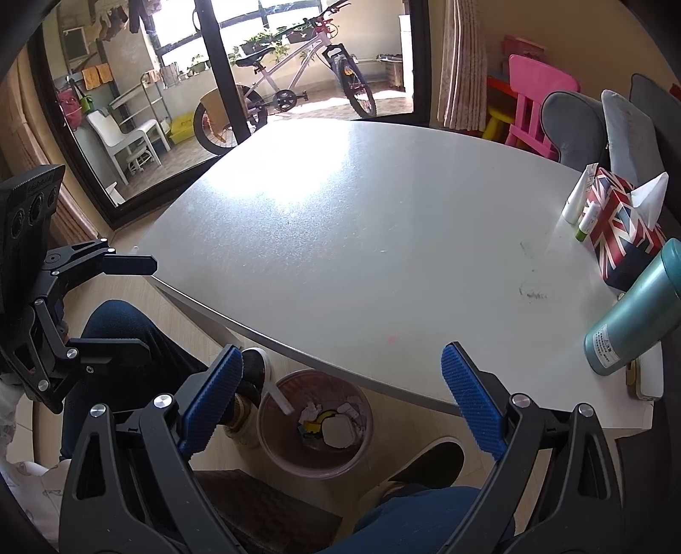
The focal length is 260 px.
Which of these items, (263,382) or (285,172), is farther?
(263,382)

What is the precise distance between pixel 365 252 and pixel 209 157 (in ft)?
6.19

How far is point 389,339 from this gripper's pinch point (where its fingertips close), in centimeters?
12.0

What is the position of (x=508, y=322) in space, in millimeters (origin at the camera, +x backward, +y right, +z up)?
(-227, 172, -47)

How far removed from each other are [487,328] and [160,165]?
269.3cm

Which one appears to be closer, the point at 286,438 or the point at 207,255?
the point at 207,255

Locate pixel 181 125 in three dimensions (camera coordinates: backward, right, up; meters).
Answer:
(-2.134, -1.748, 1.661)

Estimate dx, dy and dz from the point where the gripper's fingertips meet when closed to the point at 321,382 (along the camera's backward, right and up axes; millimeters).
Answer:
(-393, -40, -189)

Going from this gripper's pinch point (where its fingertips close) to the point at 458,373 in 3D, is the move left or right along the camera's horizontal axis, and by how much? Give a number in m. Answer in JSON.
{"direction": "right", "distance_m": 0.047}

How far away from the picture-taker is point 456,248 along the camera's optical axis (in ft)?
0.95

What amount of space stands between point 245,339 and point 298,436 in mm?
342

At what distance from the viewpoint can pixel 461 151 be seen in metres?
0.43

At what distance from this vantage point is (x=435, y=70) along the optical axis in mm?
1082

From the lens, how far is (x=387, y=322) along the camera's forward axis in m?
0.25

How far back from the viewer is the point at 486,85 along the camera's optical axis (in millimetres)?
923

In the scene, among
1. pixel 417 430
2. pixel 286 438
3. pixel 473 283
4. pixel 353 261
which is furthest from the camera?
pixel 417 430

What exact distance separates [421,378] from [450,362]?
12.3cm

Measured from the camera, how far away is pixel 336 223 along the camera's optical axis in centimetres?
34.1

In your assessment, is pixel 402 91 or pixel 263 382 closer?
pixel 263 382

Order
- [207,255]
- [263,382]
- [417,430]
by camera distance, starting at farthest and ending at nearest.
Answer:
[263,382] → [417,430] → [207,255]

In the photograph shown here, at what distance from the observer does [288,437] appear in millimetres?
500

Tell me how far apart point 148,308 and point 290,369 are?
724 millimetres

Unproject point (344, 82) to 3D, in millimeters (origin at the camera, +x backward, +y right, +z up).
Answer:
(-1293, 22, 1196)

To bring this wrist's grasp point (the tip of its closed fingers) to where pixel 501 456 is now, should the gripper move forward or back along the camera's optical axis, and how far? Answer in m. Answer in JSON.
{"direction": "back", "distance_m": 0.075}

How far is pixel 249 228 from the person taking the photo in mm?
363

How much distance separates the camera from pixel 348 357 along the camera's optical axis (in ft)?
0.77

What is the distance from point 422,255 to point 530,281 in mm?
139
